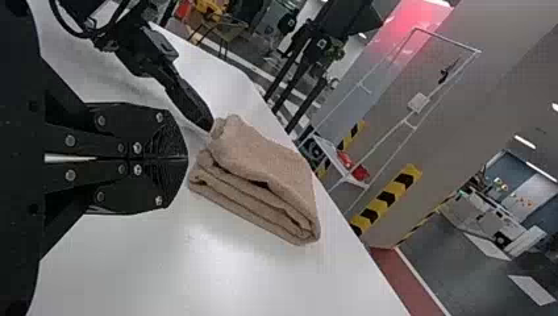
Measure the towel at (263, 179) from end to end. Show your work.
True size ≈ 16.5 cm
Endpoints: (206, 147), (315, 208)
Size in pixels = √((315 − 206)² + (208 − 147)²) = 125 px
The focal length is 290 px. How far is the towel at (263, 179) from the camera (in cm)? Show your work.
Depth = focal length × true size / size in pixels = 290 × 16.5 / 125 = 38.3 cm
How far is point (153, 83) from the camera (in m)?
0.541
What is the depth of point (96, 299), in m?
0.202
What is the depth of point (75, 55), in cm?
44.4
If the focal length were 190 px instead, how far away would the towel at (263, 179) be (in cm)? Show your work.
Depth = focal length × true size / size in pixels = 190 × 16.5 / 125 = 25.1 cm
